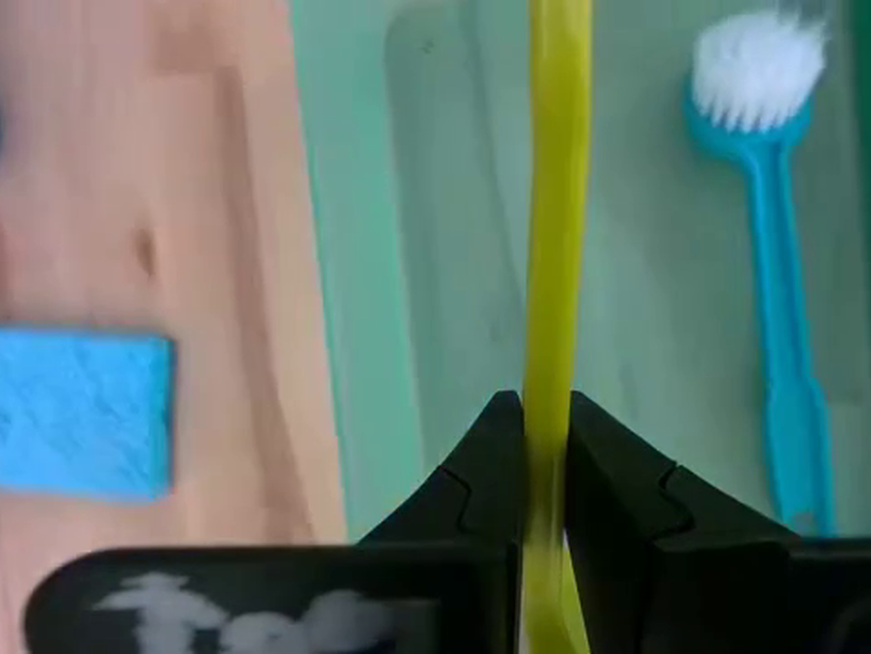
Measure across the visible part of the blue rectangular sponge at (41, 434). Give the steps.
True span ≈ 6.4 cm
Opposite edges: (39, 491), (47, 331)
Span in the image = √((47 - 39)² + (491 - 331)²) = 160 px
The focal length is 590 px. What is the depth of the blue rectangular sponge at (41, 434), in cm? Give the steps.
Distance = focal length · true span / span in the image = 590 · 6.4 / 160 = 23.6 cm
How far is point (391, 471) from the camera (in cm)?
22.6
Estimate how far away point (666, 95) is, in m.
0.212
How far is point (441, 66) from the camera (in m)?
0.219
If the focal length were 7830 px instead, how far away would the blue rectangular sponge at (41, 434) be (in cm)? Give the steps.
Distance = focal length · true span / span in the image = 7830 · 6.4 / 160 = 313.2 cm
